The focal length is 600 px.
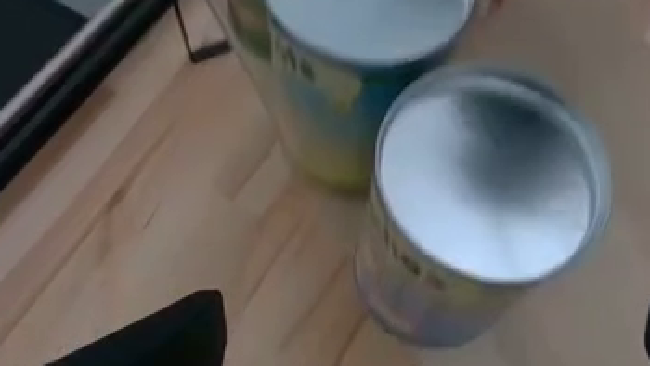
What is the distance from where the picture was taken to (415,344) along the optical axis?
23.7 centimetres

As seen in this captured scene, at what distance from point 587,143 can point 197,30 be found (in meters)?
0.372

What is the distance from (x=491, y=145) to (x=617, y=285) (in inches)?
5.08

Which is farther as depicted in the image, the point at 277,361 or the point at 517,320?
the point at 277,361

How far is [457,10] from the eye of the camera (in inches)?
7.43

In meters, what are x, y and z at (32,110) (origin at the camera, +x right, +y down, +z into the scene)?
(-0.193, -0.047, 0.429)

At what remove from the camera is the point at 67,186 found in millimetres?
423

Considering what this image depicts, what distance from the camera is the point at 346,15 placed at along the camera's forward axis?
18.8 cm

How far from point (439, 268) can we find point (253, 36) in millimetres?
166

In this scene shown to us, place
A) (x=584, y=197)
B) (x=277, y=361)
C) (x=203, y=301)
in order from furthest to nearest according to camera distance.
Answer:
(x=277, y=361) → (x=584, y=197) → (x=203, y=301)

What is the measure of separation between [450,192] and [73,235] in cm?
31.7

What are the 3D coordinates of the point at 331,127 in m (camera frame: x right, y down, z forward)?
(0.003, -0.019, 0.215)

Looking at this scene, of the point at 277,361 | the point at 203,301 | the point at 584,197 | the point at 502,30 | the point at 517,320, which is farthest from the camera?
the point at 277,361

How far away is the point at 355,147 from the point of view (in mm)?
222

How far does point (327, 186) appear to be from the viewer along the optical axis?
265 mm

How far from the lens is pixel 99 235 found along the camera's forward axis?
40.9 cm

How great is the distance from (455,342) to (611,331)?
7.2cm

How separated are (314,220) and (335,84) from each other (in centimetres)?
23.2

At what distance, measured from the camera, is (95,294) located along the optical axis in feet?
1.285

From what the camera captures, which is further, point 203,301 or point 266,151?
point 266,151

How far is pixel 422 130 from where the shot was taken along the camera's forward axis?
6.72 inches

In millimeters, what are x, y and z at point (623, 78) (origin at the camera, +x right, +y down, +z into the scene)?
(155, -54, 299)

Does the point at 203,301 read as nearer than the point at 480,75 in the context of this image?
Yes
